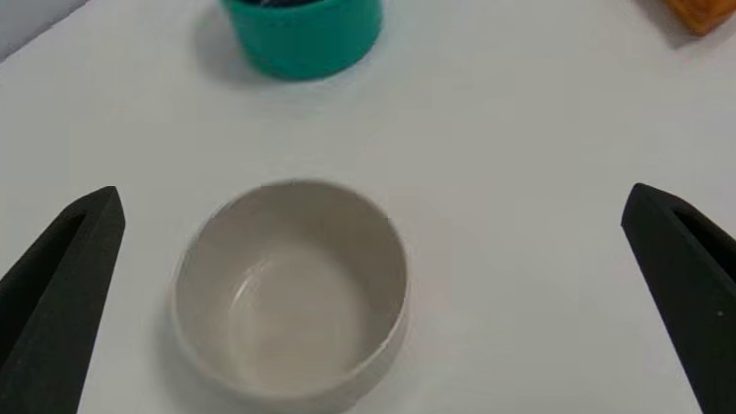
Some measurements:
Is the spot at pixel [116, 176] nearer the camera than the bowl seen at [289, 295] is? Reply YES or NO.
NO
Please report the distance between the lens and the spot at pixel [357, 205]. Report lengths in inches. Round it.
approximately 13 in
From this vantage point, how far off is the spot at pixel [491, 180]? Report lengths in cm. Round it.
approximately 38 cm
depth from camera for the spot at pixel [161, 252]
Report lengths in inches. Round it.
approximately 15 in
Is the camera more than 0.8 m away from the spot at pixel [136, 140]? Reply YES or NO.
NO
